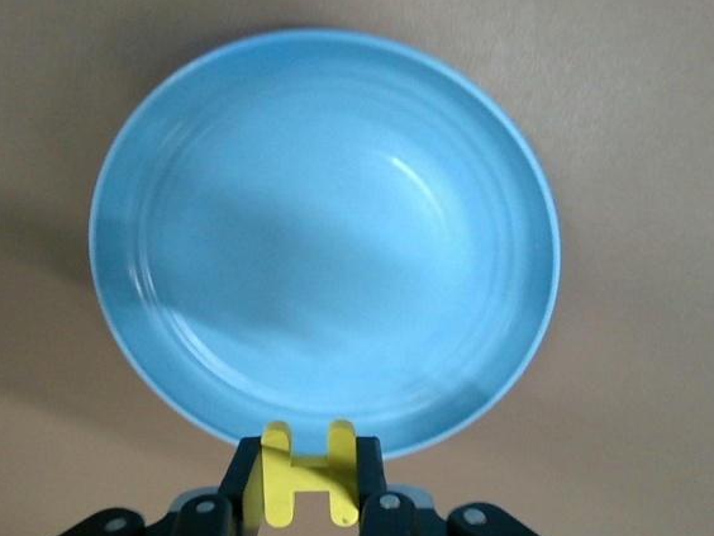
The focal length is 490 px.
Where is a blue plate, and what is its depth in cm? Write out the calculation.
Pixel: (323, 238)
Edges: (90, 231), (558, 251)
Apparent size = √((558 − 90)² + (251 − 231)²) = 468 px
True size ≈ 19.2 cm
Depth = focal length × true size / apparent size = 490 × 19.2 / 468 = 20.1 cm
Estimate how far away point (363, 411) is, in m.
0.249
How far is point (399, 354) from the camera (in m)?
0.238
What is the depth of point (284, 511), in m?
0.150
